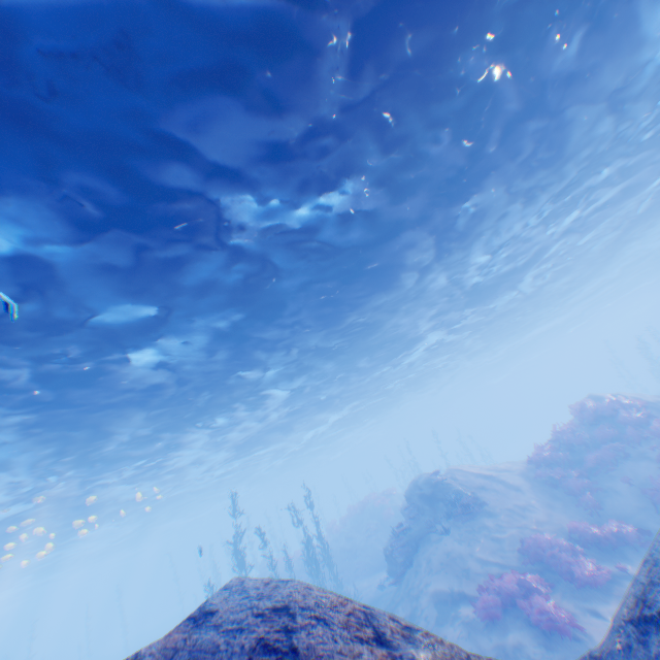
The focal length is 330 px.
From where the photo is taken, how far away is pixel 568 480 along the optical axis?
15453 mm

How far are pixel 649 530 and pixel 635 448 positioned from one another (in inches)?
159

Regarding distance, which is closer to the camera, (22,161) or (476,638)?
(22,161)

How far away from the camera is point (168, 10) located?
4.93 metres

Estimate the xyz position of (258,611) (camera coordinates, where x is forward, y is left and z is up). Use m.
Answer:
(4.12, 0.90, -3.51)

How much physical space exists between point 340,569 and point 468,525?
49.4 ft

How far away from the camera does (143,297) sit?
9570mm

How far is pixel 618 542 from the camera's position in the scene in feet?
39.5

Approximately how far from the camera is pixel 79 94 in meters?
5.30

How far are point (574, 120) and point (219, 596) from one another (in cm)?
1557

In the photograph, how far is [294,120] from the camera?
23.2 feet

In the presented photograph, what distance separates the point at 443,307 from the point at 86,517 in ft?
110

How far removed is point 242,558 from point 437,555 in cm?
1242

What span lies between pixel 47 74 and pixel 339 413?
3292 centimetres

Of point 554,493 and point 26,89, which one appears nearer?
point 26,89

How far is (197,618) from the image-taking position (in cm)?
423

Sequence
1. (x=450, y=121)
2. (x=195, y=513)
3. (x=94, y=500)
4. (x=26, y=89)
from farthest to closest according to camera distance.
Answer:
(x=195, y=513) > (x=94, y=500) > (x=450, y=121) > (x=26, y=89)

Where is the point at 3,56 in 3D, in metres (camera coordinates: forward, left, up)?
(4.64, 4.59, 3.85)

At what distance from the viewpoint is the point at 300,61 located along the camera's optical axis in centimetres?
619

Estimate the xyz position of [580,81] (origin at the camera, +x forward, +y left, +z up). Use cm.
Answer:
(951, -721, 715)

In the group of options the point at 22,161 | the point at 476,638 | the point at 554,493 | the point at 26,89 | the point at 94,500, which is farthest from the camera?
the point at 94,500

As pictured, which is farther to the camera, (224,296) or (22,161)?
(224,296)

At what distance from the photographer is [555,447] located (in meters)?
17.8
